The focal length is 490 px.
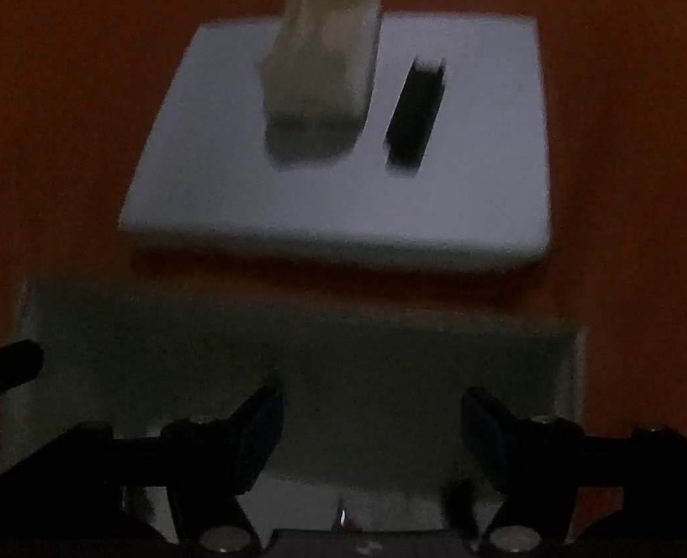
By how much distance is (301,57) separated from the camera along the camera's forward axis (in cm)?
34.5

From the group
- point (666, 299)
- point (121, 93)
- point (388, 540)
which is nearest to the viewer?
point (388, 540)

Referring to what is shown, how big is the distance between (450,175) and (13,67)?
26.56 inches

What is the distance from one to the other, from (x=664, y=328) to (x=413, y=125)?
25.8 cm

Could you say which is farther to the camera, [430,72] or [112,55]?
[112,55]

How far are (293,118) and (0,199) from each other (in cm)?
38.6

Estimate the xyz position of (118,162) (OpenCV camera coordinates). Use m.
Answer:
(-0.236, -0.121, 0.465)

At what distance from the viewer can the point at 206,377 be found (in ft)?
1.183

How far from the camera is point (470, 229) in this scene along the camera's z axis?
1.146ft

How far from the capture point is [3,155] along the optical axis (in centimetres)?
50.9

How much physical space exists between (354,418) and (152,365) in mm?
166

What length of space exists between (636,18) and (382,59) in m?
0.330

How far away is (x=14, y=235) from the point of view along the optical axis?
46.0 cm

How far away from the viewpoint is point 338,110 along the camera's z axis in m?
0.371

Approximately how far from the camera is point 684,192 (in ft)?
1.210

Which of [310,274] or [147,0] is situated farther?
[147,0]

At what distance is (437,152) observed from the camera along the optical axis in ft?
1.237

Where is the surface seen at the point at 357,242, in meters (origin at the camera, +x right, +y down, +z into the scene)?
(0.010, -0.026, 0.360)

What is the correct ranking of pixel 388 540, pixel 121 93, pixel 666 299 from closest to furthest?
pixel 388 540, pixel 666 299, pixel 121 93

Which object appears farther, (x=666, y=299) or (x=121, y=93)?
(x=121, y=93)

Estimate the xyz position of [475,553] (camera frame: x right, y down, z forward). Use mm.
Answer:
(16, 35, 54)

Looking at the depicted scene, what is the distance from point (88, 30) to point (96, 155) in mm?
259

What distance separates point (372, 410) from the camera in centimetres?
33.8
